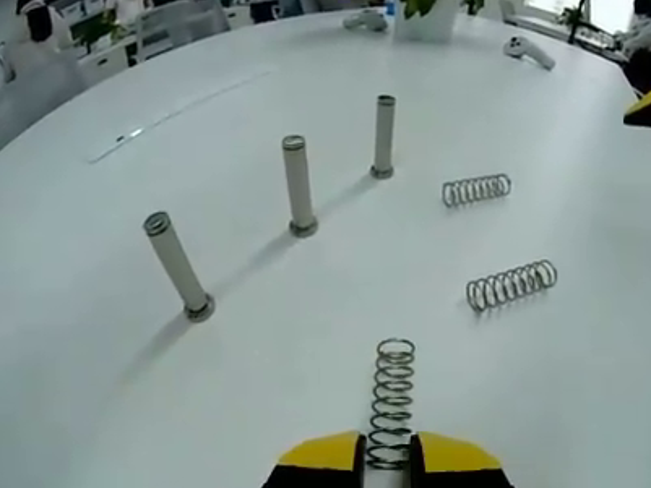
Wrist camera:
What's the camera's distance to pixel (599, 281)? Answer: Depth: 15.5 cm.
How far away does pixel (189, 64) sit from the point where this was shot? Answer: Its depth is about 62.9 cm.
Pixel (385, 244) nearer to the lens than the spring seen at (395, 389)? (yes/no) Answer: No
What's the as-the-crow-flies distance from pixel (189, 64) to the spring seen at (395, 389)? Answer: Straight line: 75.2 cm.
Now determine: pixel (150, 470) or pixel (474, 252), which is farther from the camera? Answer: Probably pixel (474, 252).
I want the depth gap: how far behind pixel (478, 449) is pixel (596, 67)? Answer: Something like 69.0 cm.
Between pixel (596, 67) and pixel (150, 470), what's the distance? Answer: Best guess: 137.4 cm.
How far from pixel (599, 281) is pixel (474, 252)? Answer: The distance is about 8.4 cm.
